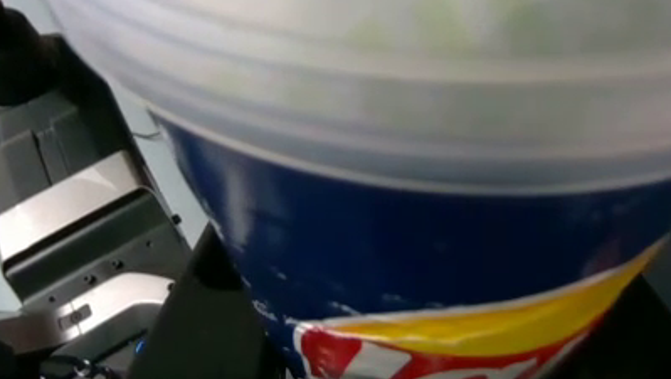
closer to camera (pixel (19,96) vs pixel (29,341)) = pixel (29,341)
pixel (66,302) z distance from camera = 0.467 m
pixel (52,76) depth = 0.575 m
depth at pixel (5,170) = 0.540 m
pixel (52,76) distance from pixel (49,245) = 0.194 m
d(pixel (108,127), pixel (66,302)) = 0.180 m
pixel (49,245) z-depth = 0.490 m
